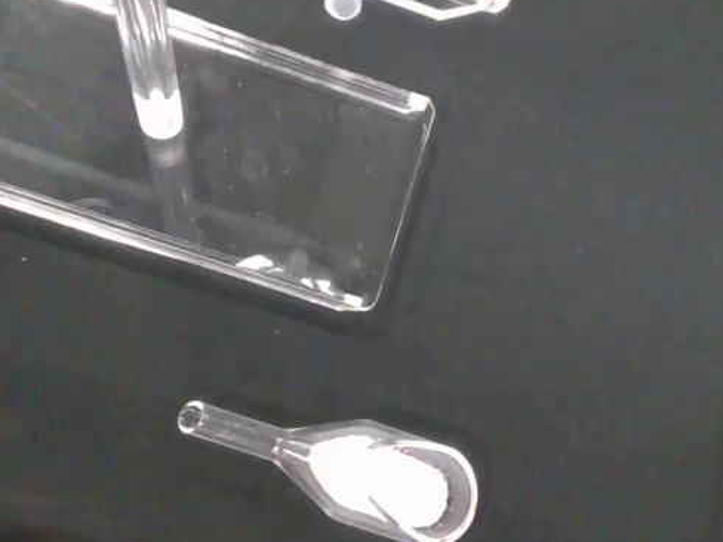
The point at (462, 80) — depth (cm)?
About 38.4 cm from the camera.

Estimate the camera's range to the point at (30, 88). Give it in cm.
Its depth is about 35.6 cm.

Can you measure the point at (714, 200) to the point at (462, 80) (cm)?
Just about 11.9 cm.

